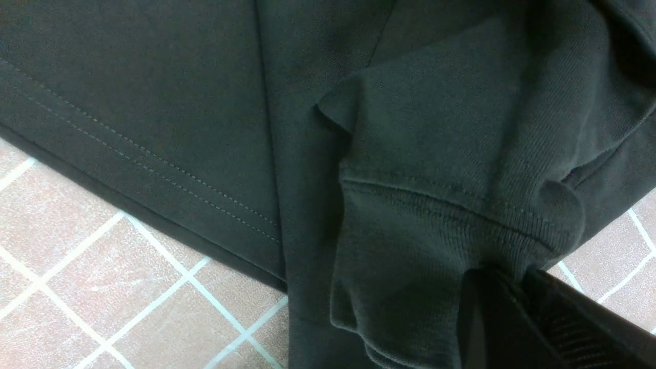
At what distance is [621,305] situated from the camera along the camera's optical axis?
0.254 metres

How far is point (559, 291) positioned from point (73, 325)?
0.641 ft

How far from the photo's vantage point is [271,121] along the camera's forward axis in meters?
0.199

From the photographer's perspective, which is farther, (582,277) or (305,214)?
(582,277)

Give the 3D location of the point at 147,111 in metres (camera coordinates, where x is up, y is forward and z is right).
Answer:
(0.033, 0.194, -0.076)

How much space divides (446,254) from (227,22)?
5.21 inches

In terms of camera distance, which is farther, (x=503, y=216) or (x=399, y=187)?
(x=399, y=187)

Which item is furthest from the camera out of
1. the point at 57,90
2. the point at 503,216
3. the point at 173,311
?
the point at 173,311

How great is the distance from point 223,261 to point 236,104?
0.070 meters

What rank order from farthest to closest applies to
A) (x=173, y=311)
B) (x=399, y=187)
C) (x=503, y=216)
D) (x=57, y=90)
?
(x=173, y=311), (x=57, y=90), (x=399, y=187), (x=503, y=216)

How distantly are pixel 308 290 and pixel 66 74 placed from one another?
135mm

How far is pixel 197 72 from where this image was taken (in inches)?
7.68

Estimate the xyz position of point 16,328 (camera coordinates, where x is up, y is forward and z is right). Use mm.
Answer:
(-59, 199, -134)

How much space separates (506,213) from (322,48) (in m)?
0.110

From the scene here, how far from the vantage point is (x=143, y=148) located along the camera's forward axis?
19.6 centimetres

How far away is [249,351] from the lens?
0.722ft

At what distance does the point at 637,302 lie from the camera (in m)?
0.256

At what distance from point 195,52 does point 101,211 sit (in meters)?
0.078

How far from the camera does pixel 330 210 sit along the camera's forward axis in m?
0.204

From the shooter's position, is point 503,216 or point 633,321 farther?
point 633,321

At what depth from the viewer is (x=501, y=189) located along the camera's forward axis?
0.406 ft

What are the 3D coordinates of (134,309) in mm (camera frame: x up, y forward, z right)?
(-53, 207, -87)

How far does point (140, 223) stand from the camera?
0.203 metres
